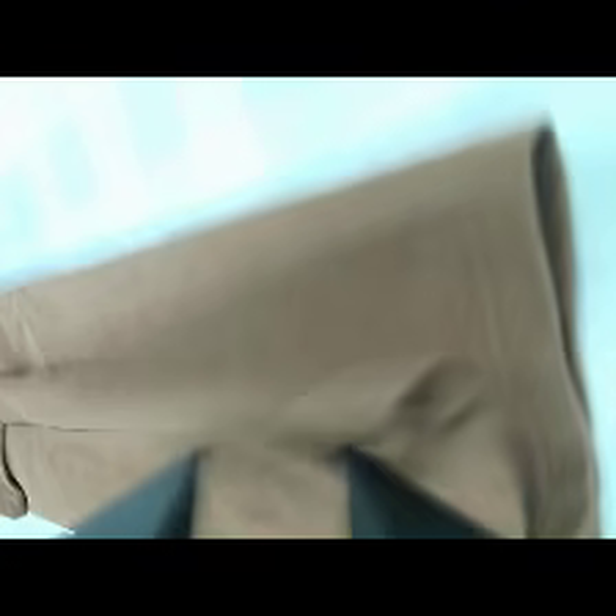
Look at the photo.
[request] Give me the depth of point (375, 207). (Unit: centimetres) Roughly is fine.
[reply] Close to 20cm.
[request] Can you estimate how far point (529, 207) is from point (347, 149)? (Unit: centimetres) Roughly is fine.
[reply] Estimated: 6cm.
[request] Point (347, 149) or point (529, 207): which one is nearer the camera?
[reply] Should be point (529, 207).
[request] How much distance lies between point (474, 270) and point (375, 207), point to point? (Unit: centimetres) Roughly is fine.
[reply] Just about 4cm.
